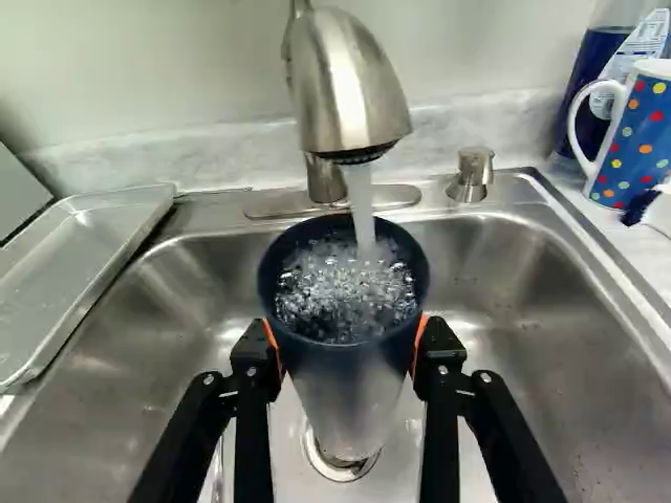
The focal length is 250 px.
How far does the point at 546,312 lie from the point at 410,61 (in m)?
0.369

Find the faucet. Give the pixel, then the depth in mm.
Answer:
(346,90), 99 mm

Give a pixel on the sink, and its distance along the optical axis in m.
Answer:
(524, 304), 0.338 m

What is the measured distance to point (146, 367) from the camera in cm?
32.9

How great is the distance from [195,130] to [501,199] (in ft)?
1.511

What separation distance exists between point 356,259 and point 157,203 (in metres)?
0.432

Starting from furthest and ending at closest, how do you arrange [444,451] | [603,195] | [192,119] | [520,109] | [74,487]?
[192,119] > [520,109] > [603,195] > [74,487] > [444,451]

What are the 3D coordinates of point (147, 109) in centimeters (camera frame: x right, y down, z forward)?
(-30.6, -23.6, 38.0)

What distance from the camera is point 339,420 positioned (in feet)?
0.423

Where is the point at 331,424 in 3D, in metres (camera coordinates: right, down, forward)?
(-0.008, 0.087, 0.135)

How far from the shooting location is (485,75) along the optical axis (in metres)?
0.345

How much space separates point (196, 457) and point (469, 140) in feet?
1.500

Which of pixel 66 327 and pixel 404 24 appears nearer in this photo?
pixel 66 327

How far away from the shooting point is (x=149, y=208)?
16.32 inches

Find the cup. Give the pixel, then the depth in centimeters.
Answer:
[340, 381], 10.3 centimeters

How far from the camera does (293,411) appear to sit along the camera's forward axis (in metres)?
0.374

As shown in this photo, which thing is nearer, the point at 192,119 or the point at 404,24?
the point at 404,24

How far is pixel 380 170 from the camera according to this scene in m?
0.414

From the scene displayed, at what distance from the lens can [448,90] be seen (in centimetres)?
36.0

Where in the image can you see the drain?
(340, 461)

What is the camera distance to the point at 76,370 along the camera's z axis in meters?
0.259
